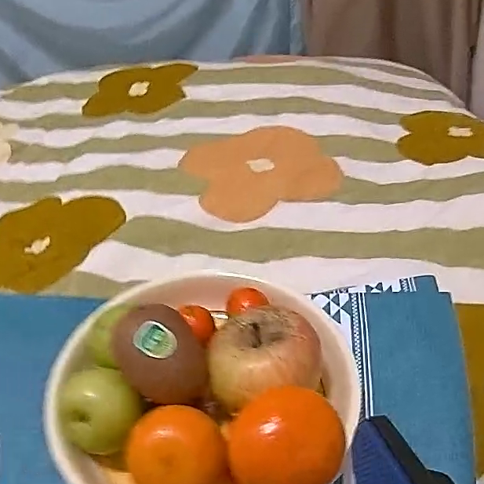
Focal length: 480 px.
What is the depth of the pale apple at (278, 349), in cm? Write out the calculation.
Actual size ≈ 6.7 cm
Opposite edges: (209, 370), (319, 338)
Size in pixels = sqrt((319 - 209)^2 + (370 - 338)^2) = 115 px
Distance = focal length * actual size / size in pixels = 480 * 6.7 / 115 = 28.0 cm
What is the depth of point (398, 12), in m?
1.121
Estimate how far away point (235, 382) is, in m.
0.265
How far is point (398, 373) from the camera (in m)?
0.307
